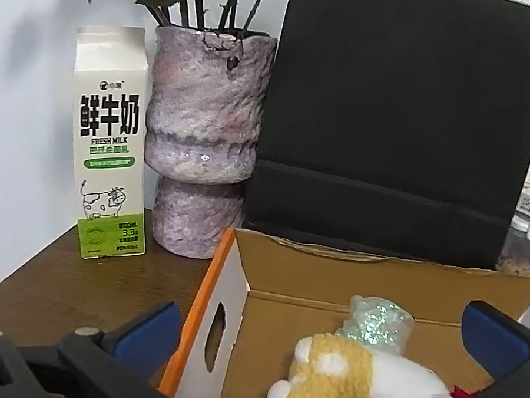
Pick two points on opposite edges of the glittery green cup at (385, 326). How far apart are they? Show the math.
Physical span ≈ 5.3 cm
Opposite edges: (349, 311), (409, 336)
Apparent span = √((409 - 349)² + (336 - 311)²) = 65 px
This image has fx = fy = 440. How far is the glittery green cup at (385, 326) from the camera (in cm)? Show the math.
Distance from the camera = focal length · physical span / apparent span = 440 · 5.3 / 65 = 35.9 cm
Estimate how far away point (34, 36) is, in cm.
52.2
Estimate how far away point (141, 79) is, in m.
0.382
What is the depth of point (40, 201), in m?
0.616
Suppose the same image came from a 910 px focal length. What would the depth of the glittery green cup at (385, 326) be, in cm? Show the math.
Distance from the camera = focal length · physical span / apparent span = 910 · 5.3 / 65 = 74.2 cm
